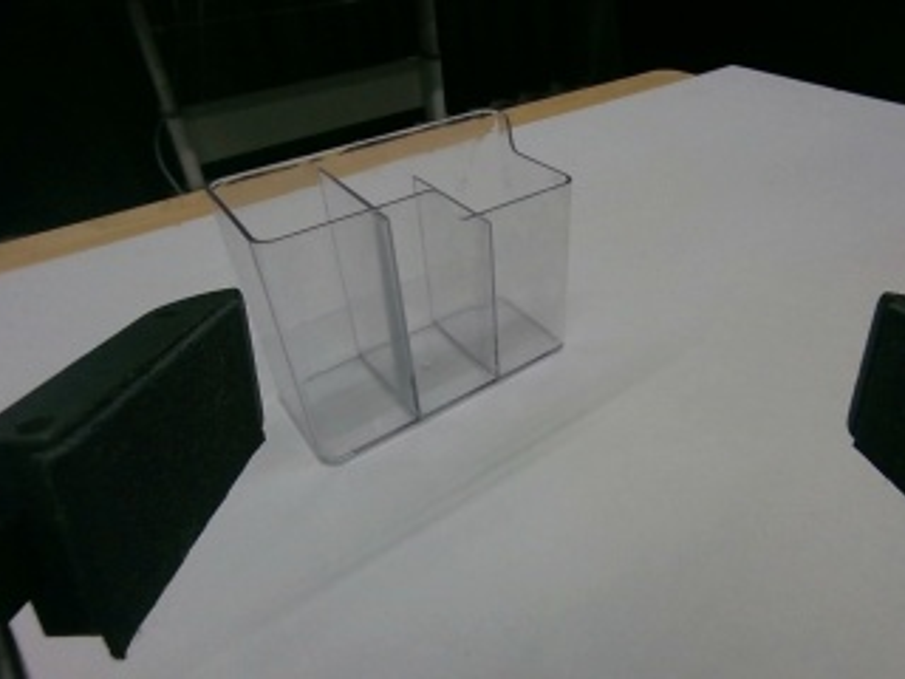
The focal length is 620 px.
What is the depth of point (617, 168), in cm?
48.3
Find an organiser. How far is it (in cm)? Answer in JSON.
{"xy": [394, 233], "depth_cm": 20.8}
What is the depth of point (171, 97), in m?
1.48
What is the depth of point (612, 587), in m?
0.20
